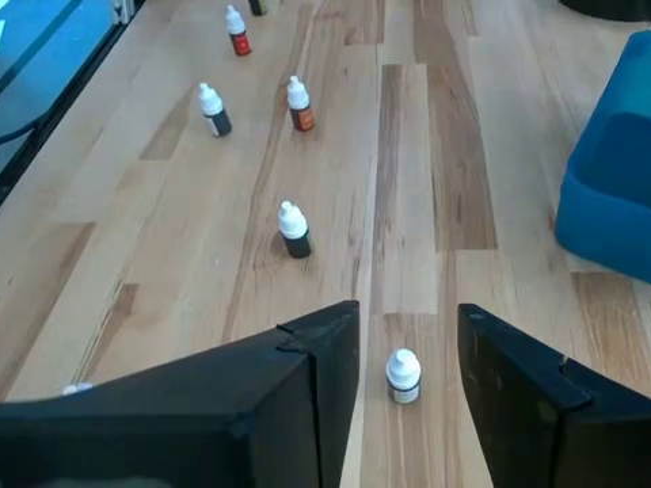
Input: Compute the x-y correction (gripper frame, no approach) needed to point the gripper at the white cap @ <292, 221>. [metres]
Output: left: 0.063 metres, then down: 0.030 metres
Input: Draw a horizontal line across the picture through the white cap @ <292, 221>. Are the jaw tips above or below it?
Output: below
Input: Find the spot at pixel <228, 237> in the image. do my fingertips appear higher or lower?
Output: lower
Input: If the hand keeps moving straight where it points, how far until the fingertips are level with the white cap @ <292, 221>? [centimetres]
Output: ~17.7 centimetres
